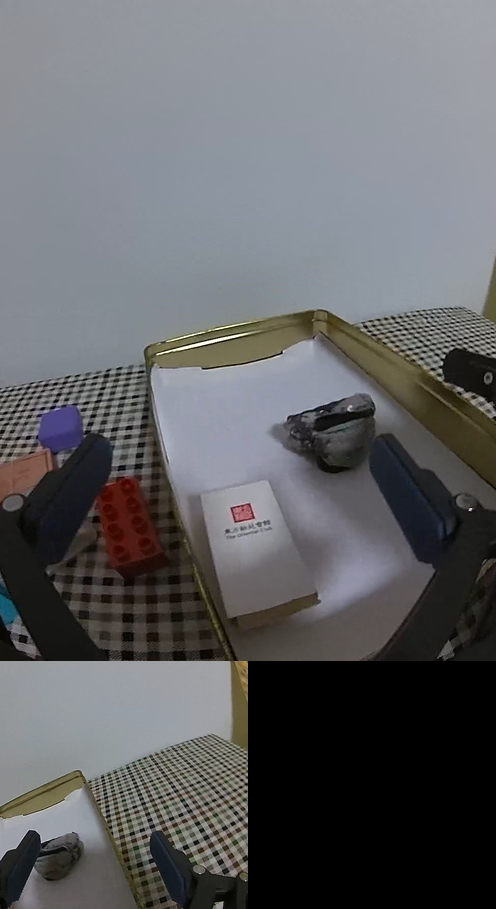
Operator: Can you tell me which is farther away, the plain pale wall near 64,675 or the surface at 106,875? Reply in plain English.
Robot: Farther: the plain pale wall near 64,675
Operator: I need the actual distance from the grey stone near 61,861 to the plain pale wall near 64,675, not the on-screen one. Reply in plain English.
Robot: Around 0.300 metres.
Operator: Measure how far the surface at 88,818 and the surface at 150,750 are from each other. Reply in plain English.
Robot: About 0.209 metres, straight-line.
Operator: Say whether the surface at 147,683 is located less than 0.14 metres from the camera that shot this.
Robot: No
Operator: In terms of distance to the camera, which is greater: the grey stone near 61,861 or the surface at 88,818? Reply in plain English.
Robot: The surface at 88,818.
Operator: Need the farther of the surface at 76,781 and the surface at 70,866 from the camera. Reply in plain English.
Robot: Farther: the surface at 76,781
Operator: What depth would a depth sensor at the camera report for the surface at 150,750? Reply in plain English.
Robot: Roughly 0.378 metres.
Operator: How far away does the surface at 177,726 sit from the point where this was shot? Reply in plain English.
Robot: About 0.368 metres from the camera.
